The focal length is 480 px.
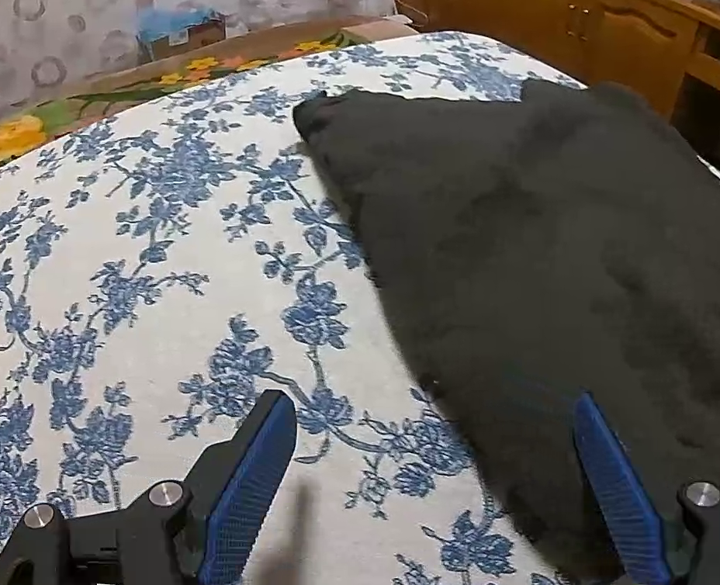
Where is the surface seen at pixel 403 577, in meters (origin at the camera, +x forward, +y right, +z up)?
(0.114, 0.009, -0.078)

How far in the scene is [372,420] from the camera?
149mm

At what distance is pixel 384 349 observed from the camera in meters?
0.167

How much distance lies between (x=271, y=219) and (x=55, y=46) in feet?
6.441

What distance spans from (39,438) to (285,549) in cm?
10.4

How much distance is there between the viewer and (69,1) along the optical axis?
53.49 inches

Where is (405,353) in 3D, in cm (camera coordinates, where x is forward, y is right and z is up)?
(16.5, 1.5, -2.1)

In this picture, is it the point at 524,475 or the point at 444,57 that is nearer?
the point at 524,475

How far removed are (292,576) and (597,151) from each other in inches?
9.33

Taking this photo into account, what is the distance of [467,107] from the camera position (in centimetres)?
24.9

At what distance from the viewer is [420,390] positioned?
0.507ft

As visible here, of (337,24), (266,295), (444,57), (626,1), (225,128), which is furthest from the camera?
(337,24)

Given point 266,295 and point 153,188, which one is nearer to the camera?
point 266,295

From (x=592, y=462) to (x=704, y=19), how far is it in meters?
1.245

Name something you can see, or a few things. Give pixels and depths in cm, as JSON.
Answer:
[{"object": "black pants", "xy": [562, 254], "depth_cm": 17.4}, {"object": "blue-flowered bedspread", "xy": [120, 316], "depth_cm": 18.3}]

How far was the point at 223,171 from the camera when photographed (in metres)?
0.249

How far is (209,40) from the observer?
1557 mm

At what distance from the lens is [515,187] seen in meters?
0.197
